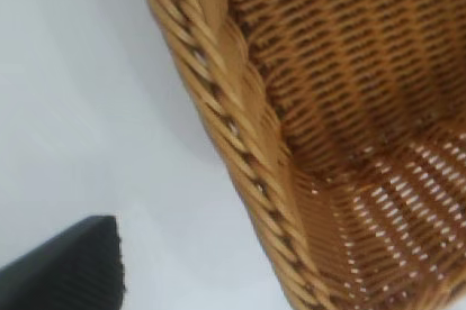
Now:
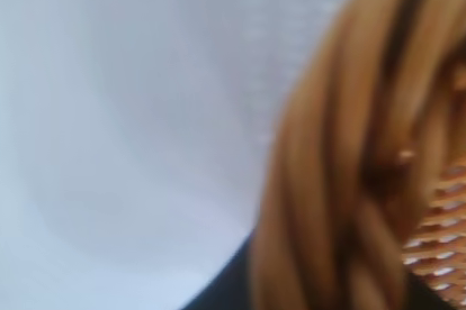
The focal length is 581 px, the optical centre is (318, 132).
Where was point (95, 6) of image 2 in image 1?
out of view
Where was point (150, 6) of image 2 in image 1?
out of view
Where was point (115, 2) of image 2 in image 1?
out of view
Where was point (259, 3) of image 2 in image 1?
out of view
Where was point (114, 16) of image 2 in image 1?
out of view
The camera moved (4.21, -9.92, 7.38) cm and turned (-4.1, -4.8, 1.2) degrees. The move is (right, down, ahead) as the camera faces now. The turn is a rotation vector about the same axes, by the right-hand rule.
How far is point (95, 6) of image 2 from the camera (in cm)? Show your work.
Same point in image 1: out of view, so can't triangulate
Estimated depth: about 17.5 cm
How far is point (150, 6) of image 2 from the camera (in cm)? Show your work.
Same point in image 1: out of view, so can't triangulate
Estimated depth: about 18.0 cm
